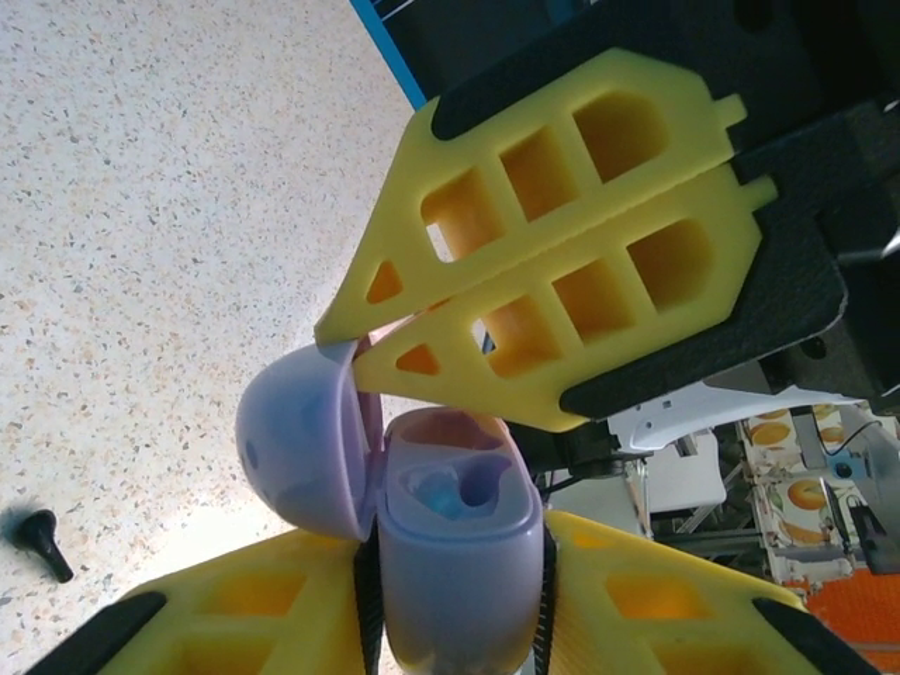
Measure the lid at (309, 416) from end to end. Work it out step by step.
Real span ≈ 2.5 cm
Edges: (309, 346), (309, 530)
Apparent span = 530 - 346 = 184 px
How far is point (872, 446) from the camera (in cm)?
60.8
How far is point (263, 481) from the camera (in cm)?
7.0
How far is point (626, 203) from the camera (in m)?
0.07
